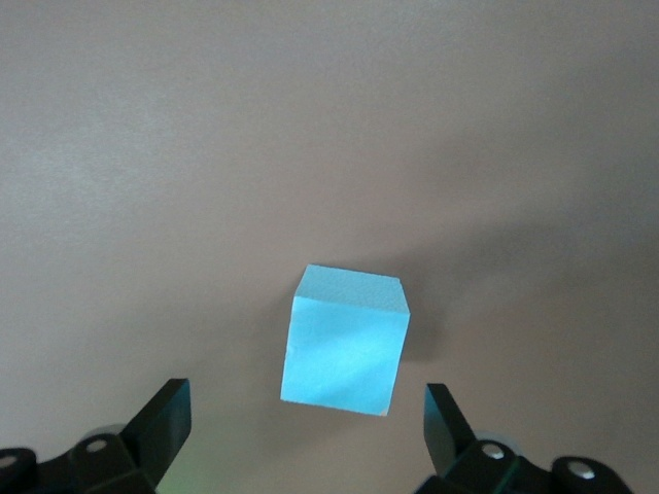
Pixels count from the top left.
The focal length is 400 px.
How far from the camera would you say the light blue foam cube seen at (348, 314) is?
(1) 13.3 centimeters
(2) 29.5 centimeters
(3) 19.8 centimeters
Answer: 3
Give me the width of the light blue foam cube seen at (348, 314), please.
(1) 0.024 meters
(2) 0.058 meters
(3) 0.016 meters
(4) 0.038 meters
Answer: 2
